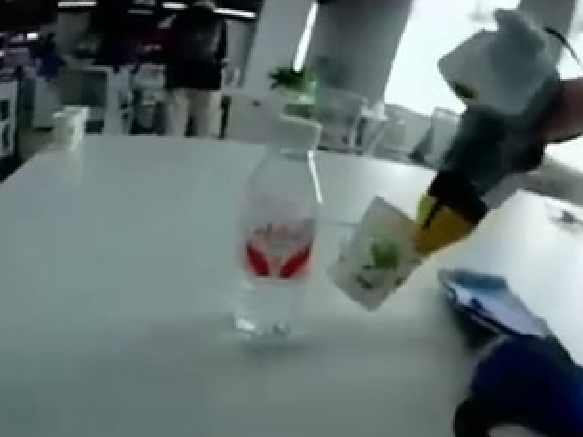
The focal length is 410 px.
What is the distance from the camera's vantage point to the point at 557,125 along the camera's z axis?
0.256 metres

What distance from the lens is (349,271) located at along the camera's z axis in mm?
335

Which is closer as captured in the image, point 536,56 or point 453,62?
point 536,56

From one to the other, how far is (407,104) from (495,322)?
421.7 cm

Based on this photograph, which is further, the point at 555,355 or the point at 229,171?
the point at 229,171

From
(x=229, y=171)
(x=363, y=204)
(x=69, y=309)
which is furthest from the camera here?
(x=229, y=171)

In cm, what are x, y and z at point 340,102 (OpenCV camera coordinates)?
(38.9, -101.2, 342.1)

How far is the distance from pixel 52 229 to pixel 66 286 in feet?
0.491

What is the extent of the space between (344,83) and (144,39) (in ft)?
10.199

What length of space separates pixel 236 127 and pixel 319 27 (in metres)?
3.594

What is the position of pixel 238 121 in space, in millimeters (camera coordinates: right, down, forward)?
(-442, -788, 3231)

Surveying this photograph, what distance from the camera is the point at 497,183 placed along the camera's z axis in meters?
0.272

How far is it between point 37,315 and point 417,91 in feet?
14.072

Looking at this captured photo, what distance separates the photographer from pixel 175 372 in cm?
27.4

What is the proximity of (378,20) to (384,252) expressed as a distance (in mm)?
5275

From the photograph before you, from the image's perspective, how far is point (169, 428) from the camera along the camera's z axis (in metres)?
0.224

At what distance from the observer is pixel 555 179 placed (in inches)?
93.85

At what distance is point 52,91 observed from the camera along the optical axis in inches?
107.66

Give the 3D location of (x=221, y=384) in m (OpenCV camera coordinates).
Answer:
(-0.053, 0.115, 0.271)

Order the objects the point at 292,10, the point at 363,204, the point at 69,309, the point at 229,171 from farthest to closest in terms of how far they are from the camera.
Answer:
the point at 292,10
the point at 229,171
the point at 363,204
the point at 69,309

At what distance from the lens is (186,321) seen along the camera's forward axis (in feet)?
1.107

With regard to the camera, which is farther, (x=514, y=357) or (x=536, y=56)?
(x=514, y=357)

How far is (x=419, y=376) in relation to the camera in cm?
30.8
